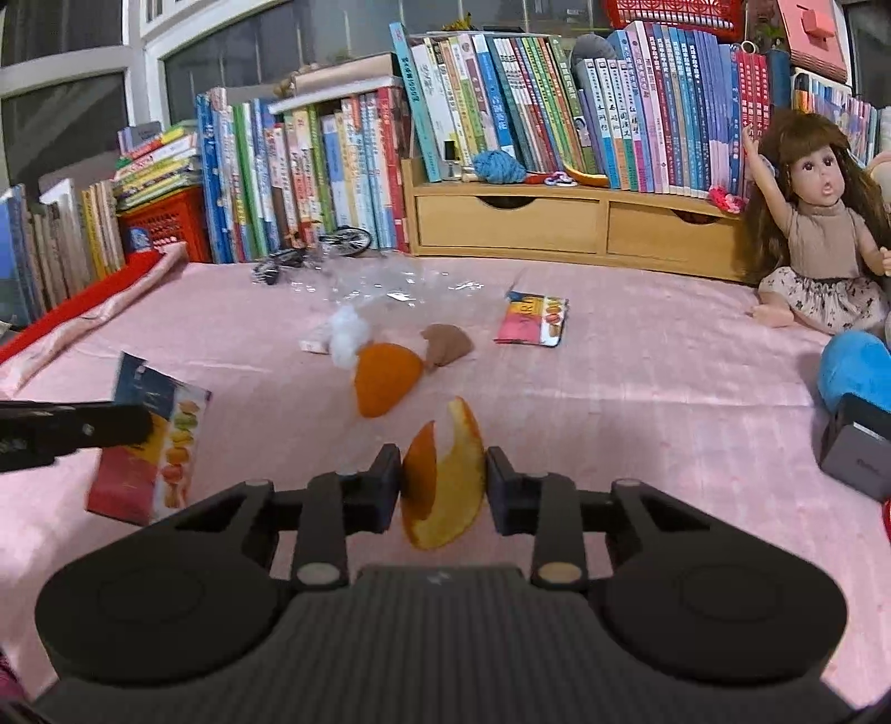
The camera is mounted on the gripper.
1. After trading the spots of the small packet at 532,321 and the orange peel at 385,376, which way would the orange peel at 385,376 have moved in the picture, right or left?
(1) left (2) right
2
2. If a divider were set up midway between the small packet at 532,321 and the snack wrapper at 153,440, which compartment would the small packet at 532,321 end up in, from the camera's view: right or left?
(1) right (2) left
1
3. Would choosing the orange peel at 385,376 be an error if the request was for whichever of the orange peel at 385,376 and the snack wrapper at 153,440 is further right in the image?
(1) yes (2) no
2
